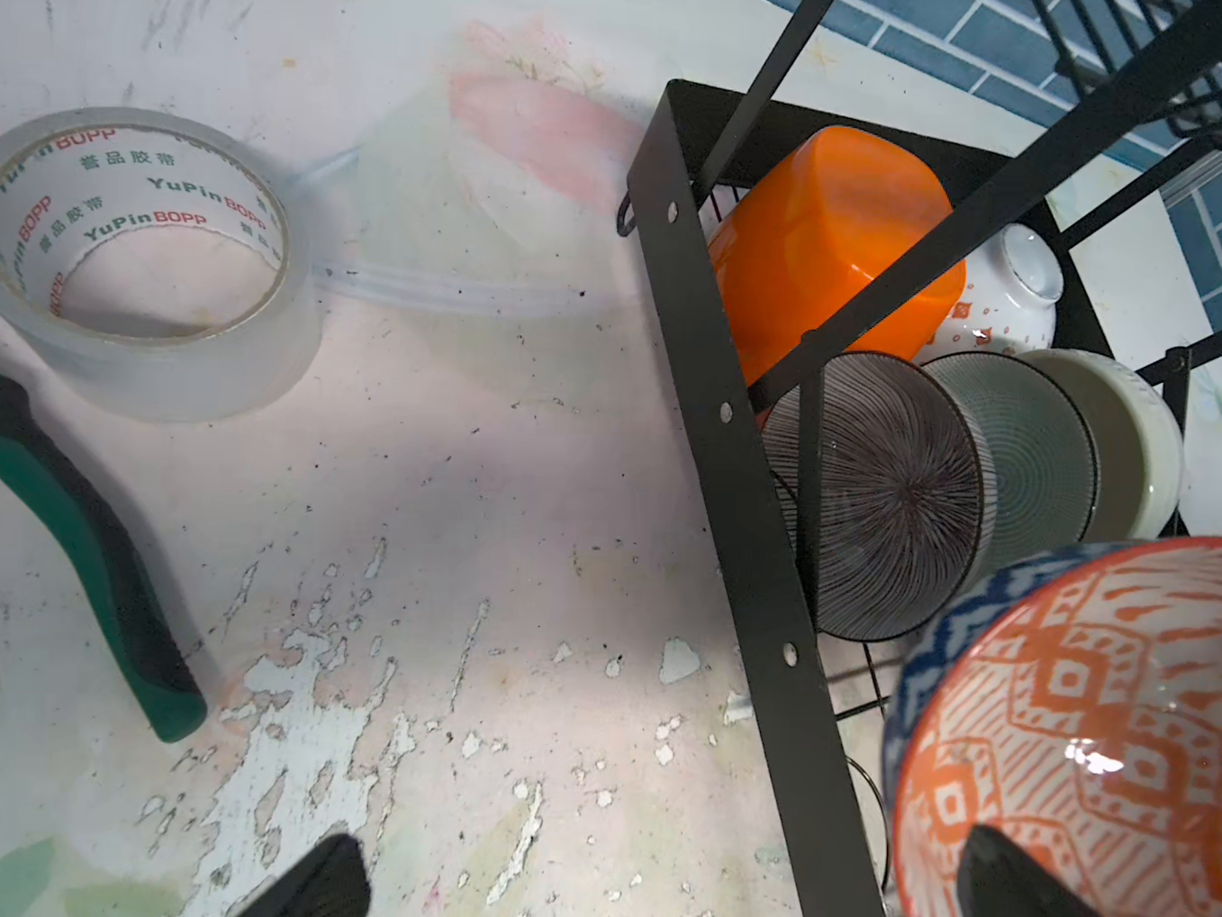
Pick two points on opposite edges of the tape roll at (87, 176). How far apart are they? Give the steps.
Real span ≈ 9.3 cm
Opposite edges: (45, 360), (251, 154)
Span in the image = √((251 - 45)² + (360 - 154)²) = 291 px
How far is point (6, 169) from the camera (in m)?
0.190
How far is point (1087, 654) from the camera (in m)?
0.170
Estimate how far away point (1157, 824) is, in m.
0.166
